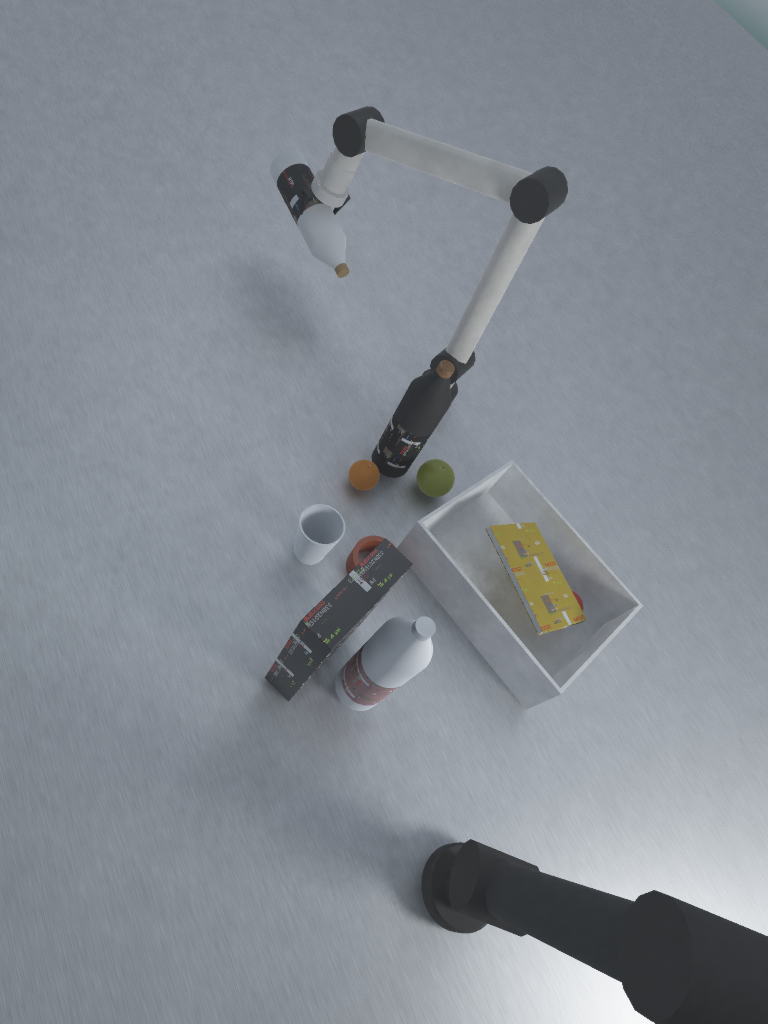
- Not the pixel distance, the real one: how far is the box seen at <336, 618> from the cup seen at <319, 530>?
- 14.5 inches
- Not the pixel distance, the real one: how far is the point at <755, 915> from the bottle seen at <414, 421>?
- 43.6 inches
- Not the pixel distance, the real one: how far is the point at <744, 947> from the point at <453, 868>?
- 19.0 inches
- Not the pixel distance, the real one: how far is the point at <353, 680> from the point at <524, 533>?
- 19.2 inches
- Not the pixel distance, the real one: how far is the point at <574, 665> from the point at <707, 689>?
- 15.7 inches
- Let me know the depth of the box seen at <336, 618>.
- 33.0 inches
- I want to know how far the bottle seen at <414, 421> is from the camera.
- 47.1 inches
- Which is nearest the camera out of the cup seen at <319, 530> and the point at <744, 947>?
- The point at <744, 947>
